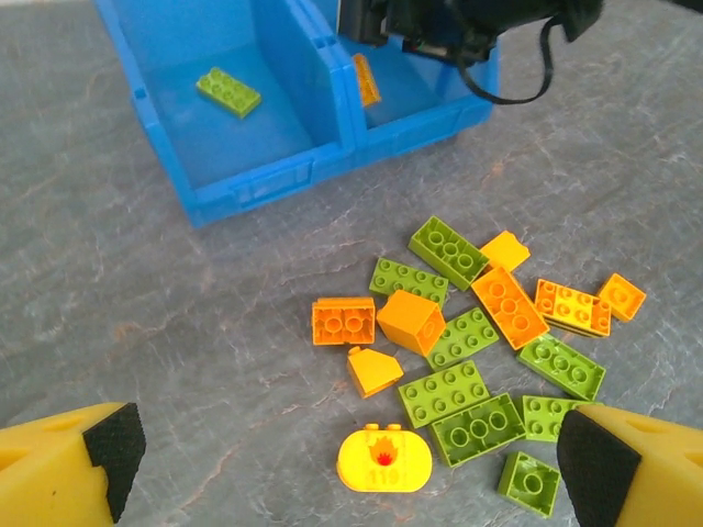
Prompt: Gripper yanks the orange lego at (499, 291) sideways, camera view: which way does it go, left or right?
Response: left

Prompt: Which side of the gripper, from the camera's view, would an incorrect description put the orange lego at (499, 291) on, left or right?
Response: left

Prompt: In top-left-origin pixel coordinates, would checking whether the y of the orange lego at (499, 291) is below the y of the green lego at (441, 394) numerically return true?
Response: yes

